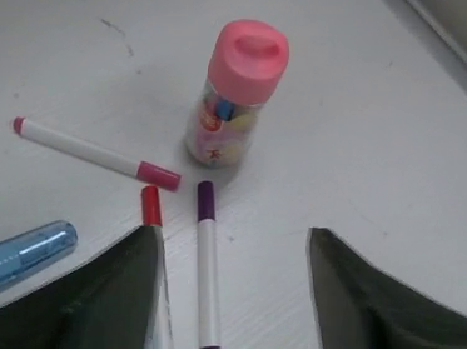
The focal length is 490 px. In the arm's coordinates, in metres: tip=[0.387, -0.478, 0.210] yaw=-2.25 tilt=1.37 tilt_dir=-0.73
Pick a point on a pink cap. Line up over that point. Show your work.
Pink cap: at (249, 60)
Going straight down, the gripper lands at: (173, 340)
Gap right in the image ≈ 0.021 m
Gap up in the image ≈ 0.127 m
Image right, in the arm's axes = (cos(yaw), sin(yaw)) = (cos(-2.25), sin(-2.25)) = (-0.628, -0.778)
Image up, in the arm's axes = (-sin(yaw), cos(yaw)) = (0.778, -0.628)
Move = gap right × image right + gap up × image up = 0.021 × (-0.628, -0.778) + 0.127 × (0.778, -0.628) = (0.086, -0.096) m
Target = tip + move = (0.387, -0.478) + (0.086, -0.096) = (0.473, -0.574) m
Distance to move = √(0.086² + (-0.096)²) = 0.129 m
Lined up already (within 0.02 m)? 0.129 ≥ 0.02, so no
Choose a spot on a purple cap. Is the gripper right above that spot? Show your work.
Purple cap: at (204, 188)
Going straight down, the gripper lands at: (173, 340)
Gap right in the image ≈ 0.014 m
Gap up in the image ≈ 0.105 m
Image right, in the arm's axes = (cos(yaw), sin(yaw)) = (cos(-2.25), sin(-2.25)) = (-0.628, -0.778)
Image up, in the arm's axes = (-sin(yaw), cos(yaw)) = (0.778, -0.628)
Move = gap right × image right + gap up × image up = 0.014 × (-0.628, -0.778) + 0.105 × (0.778, -0.628) = (0.073, -0.077) m
Target = tip + move = (0.387, -0.478) + (0.073, -0.077) = (0.460, -0.555) m
Distance to move = √(0.073² + (-0.077)²) = 0.106 m
Lined up (within 0.02 m)? 0.106 ≥ 0.02, so no
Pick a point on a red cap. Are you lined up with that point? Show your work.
Red cap: at (152, 210)
Going straight down, the gripper lands at: (173, 340)
Gap right in the image ≈ -0.022 m
Gap up in the image ≈ 0.084 m
Image right, in the arm's axes = (cos(yaw), sin(yaw)) = (cos(-2.25), sin(-2.25)) = (-0.628, -0.778)
Image up, in the arm's axes = (-sin(yaw), cos(yaw)) = (0.778, -0.628)
Move = gap right × image right + gap up × image up = -0.022 × (-0.628, -0.778) + 0.084 × (0.778, -0.628) = (0.079, -0.036) m
Target = tip + move = (0.387, -0.478) + (0.079, -0.036) = (0.466, -0.514) m
Distance to move = √(0.079² + (-0.036)²) = 0.087 m
Lined up (within 0.02 m)? 0.087 ≥ 0.02, so no
